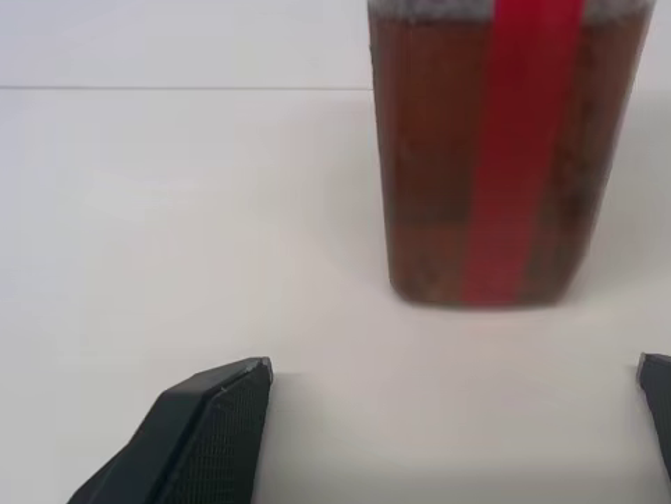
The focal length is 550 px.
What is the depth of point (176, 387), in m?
0.08
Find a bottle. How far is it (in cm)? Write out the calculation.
Pixel: (508, 144)
Edge pixels: (379, 148), (614, 148)
Apparent size = 614 - 379 = 235 px
Real size ≈ 4.0 cm
Distance = focal length × real size / apparent size = 550 × 4.0 / 235 = 9.4 cm
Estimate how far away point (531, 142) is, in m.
0.09
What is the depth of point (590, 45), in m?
0.08
